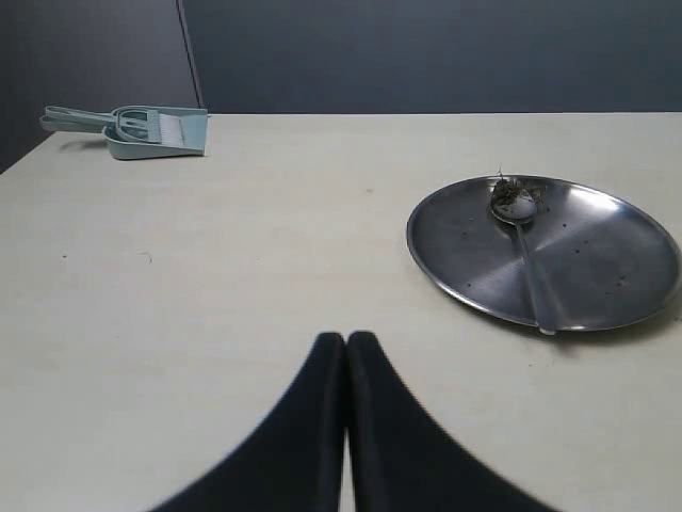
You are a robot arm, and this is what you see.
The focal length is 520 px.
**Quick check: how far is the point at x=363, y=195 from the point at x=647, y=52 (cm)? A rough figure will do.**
63cm

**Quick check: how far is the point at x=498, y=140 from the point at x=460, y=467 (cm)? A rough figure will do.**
58cm

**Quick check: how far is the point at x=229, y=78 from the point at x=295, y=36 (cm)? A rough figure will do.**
16cm

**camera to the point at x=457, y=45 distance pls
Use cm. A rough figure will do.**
88cm

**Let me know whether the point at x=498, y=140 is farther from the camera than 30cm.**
Yes

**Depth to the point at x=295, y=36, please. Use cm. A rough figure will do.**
91cm

